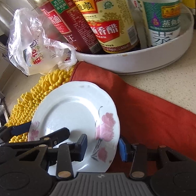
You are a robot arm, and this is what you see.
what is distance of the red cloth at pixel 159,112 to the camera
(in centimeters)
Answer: 15.8 centimeters
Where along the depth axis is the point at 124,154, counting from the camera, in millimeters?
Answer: 93 millimeters
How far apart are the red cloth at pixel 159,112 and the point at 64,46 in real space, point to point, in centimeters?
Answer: 16.1 centimeters
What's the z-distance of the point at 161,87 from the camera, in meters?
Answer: 0.177 meters
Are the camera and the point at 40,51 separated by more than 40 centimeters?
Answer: no
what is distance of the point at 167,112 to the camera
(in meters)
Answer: 0.153 meters
